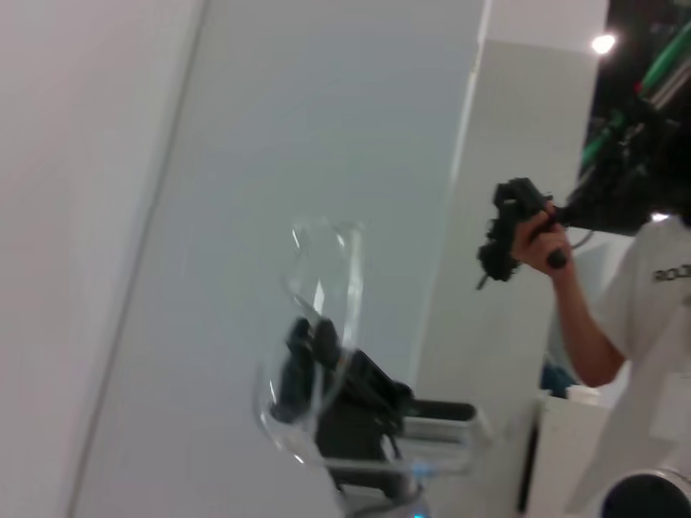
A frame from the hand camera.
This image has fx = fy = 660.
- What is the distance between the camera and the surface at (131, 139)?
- 812 mm
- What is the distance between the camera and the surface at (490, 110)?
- 1978 mm
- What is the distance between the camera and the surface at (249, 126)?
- 899 mm
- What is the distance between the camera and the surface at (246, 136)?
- 897 mm
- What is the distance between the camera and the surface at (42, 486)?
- 771 mm
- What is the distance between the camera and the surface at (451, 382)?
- 1865 mm
